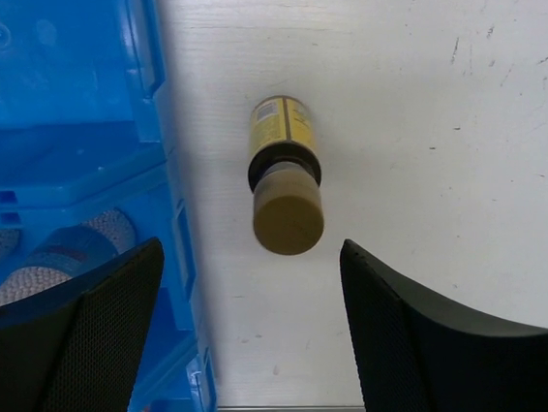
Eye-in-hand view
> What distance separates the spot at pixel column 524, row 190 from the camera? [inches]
12.1 inches
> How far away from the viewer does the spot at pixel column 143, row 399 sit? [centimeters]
26.0 centimeters
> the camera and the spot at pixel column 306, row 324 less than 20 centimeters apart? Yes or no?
No
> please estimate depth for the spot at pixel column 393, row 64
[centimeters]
26.3 centimeters
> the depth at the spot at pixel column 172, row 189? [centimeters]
24.8 centimeters
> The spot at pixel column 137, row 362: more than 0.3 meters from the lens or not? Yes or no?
No
